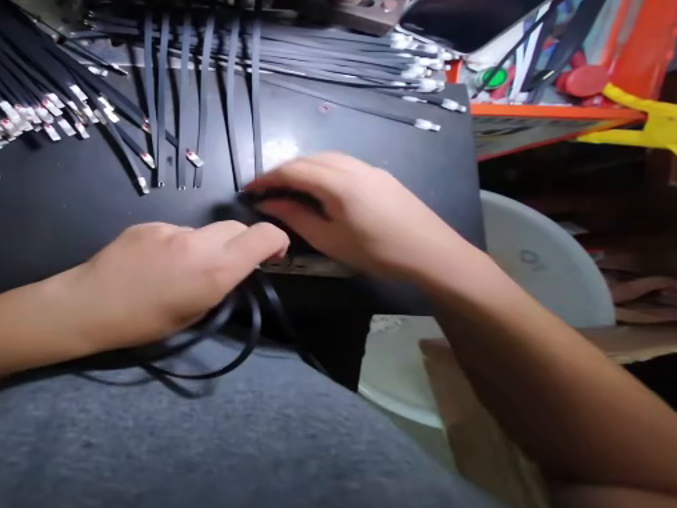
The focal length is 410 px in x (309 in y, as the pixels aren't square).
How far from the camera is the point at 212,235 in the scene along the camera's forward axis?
22.0 cm

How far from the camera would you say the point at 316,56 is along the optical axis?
0.357 meters

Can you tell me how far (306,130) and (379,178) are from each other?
0.409ft

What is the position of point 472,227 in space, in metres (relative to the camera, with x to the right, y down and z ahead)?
(0.100, -0.033, 0.410)

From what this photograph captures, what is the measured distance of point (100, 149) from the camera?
0.275 metres

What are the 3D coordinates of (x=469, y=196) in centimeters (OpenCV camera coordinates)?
(10.0, -6.5, 40.6)

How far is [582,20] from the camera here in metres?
0.493

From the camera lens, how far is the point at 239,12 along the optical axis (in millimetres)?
301

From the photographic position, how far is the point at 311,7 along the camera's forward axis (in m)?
0.332

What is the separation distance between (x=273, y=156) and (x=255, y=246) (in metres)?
0.151

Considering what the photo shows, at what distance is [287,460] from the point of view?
0.212 meters

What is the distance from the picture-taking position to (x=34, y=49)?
0.235m

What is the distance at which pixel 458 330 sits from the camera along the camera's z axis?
313 mm

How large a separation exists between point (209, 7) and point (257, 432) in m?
0.378

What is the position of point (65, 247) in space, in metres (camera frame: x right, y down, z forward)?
(-0.190, 0.002, 0.269)

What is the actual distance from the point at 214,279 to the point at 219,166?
0.503ft
